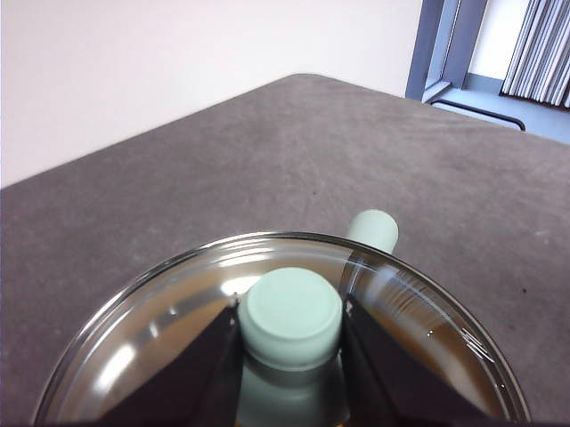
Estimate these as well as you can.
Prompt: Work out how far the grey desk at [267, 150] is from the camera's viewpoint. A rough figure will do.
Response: Around 58 centimetres.

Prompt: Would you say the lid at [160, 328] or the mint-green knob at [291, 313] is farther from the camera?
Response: The lid.

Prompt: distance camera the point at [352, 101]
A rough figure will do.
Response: Around 74 centimetres.

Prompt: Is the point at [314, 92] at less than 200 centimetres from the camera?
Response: Yes.

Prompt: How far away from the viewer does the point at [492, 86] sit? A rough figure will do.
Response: Around 288 centimetres.

